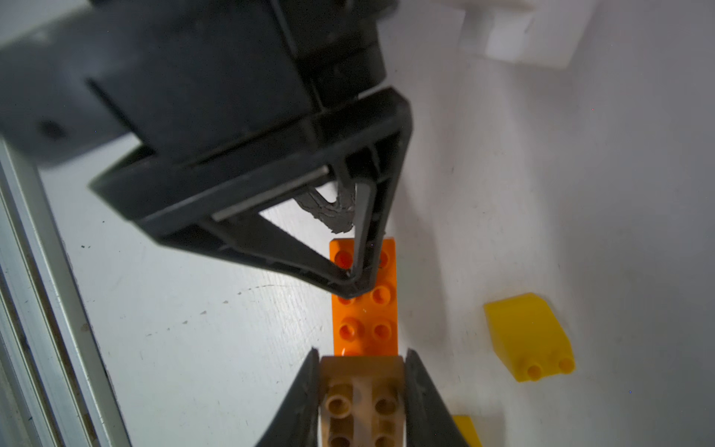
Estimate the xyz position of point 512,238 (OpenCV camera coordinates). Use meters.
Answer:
(0.098, 0.010, 0.160)

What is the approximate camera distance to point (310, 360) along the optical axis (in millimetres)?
86

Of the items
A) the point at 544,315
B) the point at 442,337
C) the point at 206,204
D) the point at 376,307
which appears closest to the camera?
the point at 206,204

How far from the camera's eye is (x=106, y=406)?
7.47 inches

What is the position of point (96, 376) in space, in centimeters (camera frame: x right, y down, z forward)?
(-19.8, 10.8, 18.9)

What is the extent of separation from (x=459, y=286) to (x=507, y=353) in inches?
1.64

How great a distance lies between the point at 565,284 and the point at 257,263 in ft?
0.604

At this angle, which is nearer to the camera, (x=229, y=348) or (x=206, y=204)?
(x=206, y=204)

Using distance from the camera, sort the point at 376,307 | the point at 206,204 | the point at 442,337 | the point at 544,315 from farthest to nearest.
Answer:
1. the point at 442,337
2. the point at 544,315
3. the point at 376,307
4. the point at 206,204

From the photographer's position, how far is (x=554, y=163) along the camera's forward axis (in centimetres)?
15.5

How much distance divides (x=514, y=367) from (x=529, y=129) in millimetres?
130

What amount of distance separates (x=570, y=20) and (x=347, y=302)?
122 millimetres

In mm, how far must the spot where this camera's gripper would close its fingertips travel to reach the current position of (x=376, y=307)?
28

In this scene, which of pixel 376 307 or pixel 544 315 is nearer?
pixel 376 307

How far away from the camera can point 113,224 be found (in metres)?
0.181

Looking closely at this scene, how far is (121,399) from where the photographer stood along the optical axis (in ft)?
0.621

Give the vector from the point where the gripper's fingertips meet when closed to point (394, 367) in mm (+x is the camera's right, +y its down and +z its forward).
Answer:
(12, -2, -5)

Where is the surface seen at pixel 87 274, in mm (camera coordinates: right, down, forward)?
(-202, 36, 186)

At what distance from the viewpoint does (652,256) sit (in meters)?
0.155

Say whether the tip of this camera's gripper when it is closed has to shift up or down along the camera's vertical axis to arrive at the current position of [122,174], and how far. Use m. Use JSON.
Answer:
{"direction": "up", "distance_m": 0.060}

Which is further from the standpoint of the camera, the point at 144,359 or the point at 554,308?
the point at 144,359

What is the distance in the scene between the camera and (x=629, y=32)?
0.484 feet

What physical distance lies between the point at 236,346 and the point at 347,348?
105 millimetres

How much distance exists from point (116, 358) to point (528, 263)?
11.83 inches

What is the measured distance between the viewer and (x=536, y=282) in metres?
0.161

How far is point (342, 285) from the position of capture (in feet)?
0.366

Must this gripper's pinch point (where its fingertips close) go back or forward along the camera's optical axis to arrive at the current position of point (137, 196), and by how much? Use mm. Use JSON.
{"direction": "back", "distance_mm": 41}
